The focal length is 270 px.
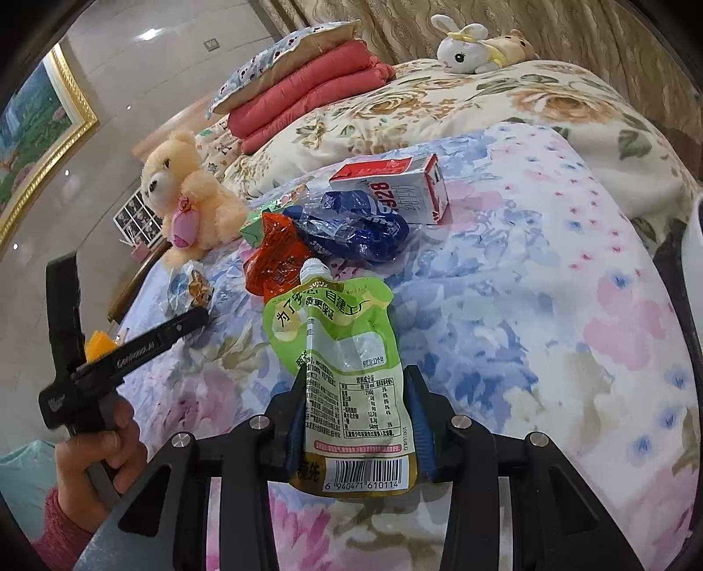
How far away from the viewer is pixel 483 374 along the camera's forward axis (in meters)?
0.11

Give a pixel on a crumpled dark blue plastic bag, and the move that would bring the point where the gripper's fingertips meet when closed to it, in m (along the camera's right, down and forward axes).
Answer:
[355,228], offset (-0.003, -0.085, 0.045)

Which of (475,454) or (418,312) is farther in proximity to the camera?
(418,312)

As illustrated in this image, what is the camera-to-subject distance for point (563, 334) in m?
0.10

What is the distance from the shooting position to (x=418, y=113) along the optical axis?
376 millimetres

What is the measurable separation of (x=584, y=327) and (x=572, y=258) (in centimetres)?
4.6

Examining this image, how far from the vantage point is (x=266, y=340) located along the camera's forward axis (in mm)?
191

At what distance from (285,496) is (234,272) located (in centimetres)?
24.3

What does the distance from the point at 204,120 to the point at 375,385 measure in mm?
1431

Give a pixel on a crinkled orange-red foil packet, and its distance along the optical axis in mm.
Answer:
[275, 259], 200 mm

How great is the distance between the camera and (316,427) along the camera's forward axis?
9.0 cm

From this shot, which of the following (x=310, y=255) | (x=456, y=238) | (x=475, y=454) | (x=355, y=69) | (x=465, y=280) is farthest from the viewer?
(x=355, y=69)

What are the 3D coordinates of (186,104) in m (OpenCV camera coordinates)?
(-0.891, -1.026, 0.905)

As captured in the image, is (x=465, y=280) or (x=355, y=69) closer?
(x=465, y=280)

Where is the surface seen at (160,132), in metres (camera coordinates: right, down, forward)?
(-0.902, -0.773, 0.805)

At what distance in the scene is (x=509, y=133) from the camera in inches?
9.22

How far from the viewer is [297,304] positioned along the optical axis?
0.14m

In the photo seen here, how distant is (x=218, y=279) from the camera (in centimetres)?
30.3
